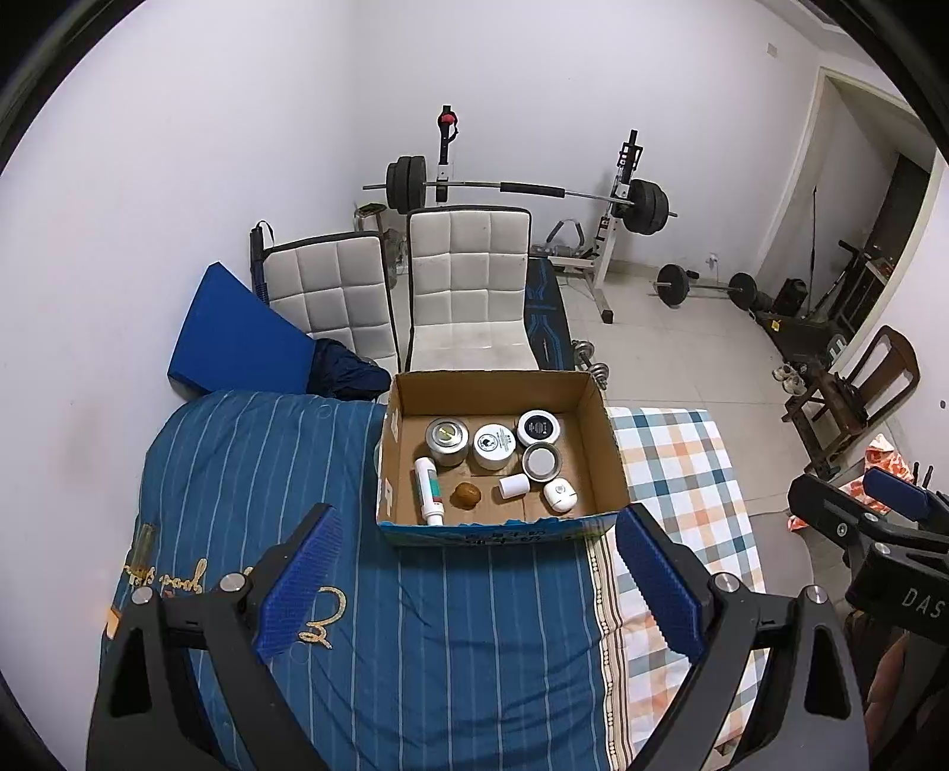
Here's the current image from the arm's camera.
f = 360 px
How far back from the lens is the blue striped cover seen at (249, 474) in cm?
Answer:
52.8
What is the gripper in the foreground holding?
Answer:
The gripper is not holding anything.
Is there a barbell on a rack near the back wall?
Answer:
Yes, a barbell is resting on a rack near the back wall.
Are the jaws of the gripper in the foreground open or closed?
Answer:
They are open.
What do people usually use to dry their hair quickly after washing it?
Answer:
A hair dryer
